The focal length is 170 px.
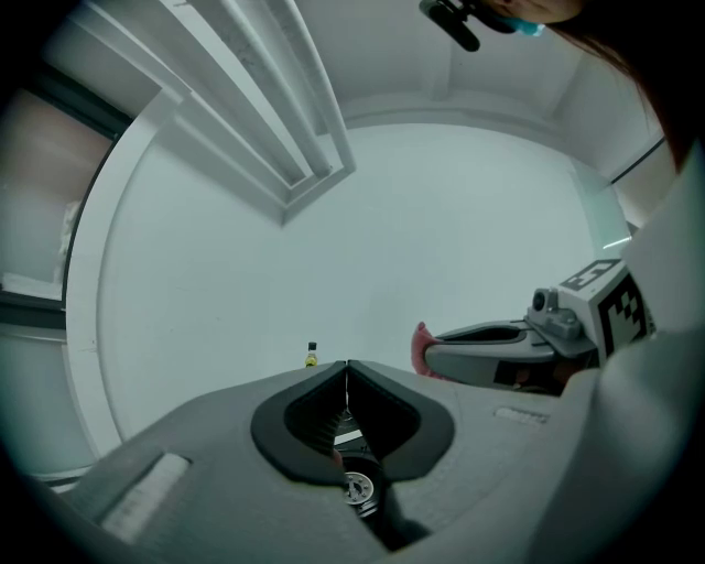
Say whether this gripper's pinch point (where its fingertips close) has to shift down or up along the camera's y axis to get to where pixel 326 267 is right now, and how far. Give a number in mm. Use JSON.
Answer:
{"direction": "up", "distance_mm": 135}

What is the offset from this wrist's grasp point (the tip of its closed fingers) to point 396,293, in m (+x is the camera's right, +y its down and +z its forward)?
(0.248, 0.021, 0.787)

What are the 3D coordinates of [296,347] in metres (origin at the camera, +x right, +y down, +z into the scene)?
(-0.340, 0.436, 1.008)

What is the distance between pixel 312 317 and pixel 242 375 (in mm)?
560

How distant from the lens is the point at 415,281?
0.877 meters

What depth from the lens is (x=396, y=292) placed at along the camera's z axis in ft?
2.948

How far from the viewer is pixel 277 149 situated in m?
0.906

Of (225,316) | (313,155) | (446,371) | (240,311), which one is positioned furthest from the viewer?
(313,155)

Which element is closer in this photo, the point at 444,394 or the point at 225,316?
the point at 444,394

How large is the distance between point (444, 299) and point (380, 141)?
1.246 meters

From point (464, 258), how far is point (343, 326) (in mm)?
794

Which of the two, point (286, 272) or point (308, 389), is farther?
point (286, 272)

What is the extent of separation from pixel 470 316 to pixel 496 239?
1.580 feet

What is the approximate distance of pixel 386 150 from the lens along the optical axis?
1048 millimetres

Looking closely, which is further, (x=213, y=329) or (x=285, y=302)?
(x=285, y=302)

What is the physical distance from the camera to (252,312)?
937 millimetres

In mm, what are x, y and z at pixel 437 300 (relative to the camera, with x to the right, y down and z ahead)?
(475, 108, 832)

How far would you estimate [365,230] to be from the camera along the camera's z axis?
995 millimetres

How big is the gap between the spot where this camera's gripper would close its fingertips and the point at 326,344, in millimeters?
924

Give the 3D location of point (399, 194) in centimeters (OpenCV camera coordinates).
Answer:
(31.6, -54.6, 97.0)

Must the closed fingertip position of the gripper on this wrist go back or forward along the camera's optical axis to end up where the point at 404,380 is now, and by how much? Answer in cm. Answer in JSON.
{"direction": "back", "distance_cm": 3.3}

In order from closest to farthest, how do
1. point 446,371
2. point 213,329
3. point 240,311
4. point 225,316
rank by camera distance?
point 446,371 < point 213,329 < point 225,316 < point 240,311

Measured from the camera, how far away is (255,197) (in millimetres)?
908

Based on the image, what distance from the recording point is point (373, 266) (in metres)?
0.951

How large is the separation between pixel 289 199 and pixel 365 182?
1.992 feet

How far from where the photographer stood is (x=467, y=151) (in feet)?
2.897

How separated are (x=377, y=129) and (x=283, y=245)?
4.068 ft
